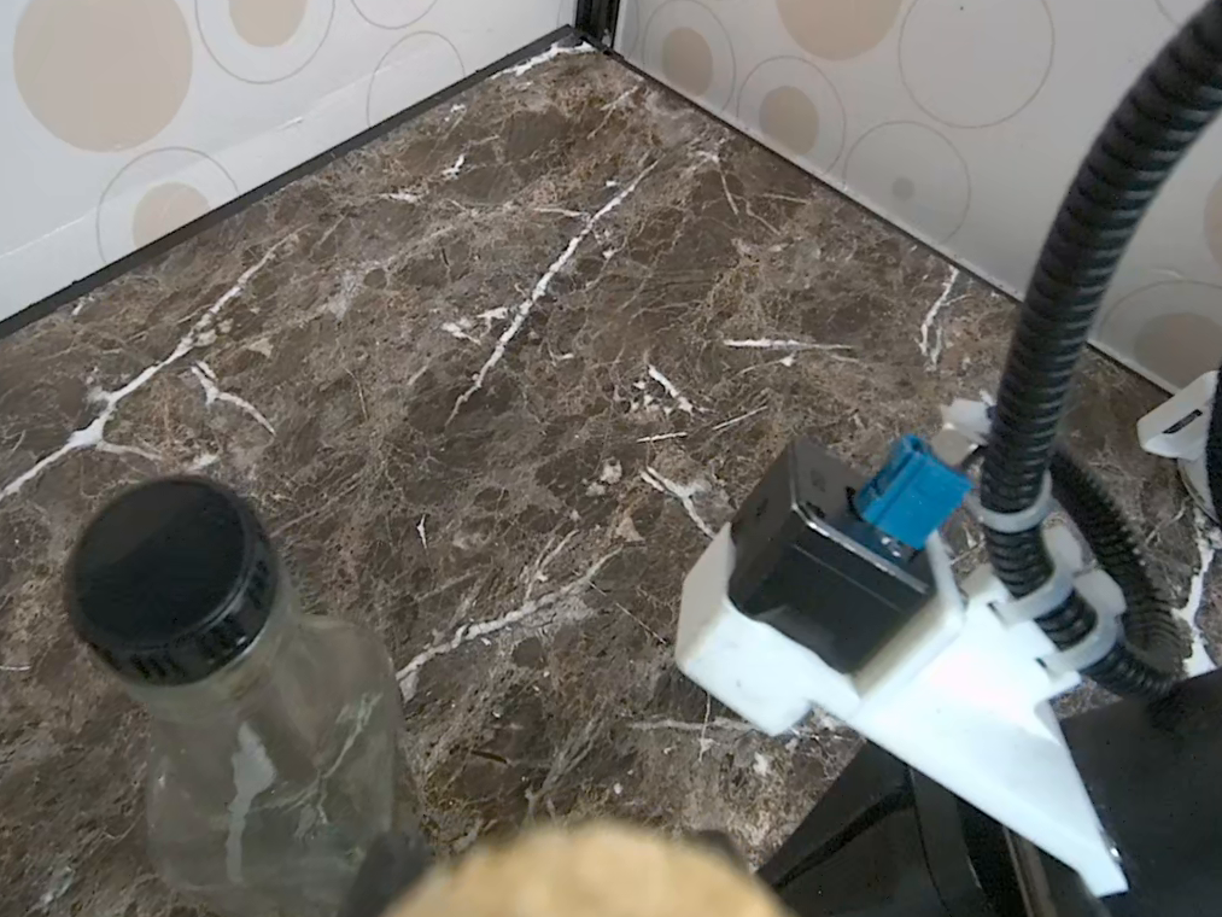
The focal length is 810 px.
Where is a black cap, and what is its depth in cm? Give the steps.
Position in the image: (174, 579)
Opposite edges: (102, 509), (243, 651)
Apparent size = sqrt((243 - 102)^2 + (651 - 509)^2) = 200 px
Real size ≈ 2.9 cm
Depth = focal length * real size / apparent size = 810 * 2.9 / 200 = 11.7 cm
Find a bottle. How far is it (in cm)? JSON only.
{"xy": [270, 700], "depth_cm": 14.2}
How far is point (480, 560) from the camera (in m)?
0.421
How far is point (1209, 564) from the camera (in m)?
0.452
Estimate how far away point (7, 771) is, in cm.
34.9
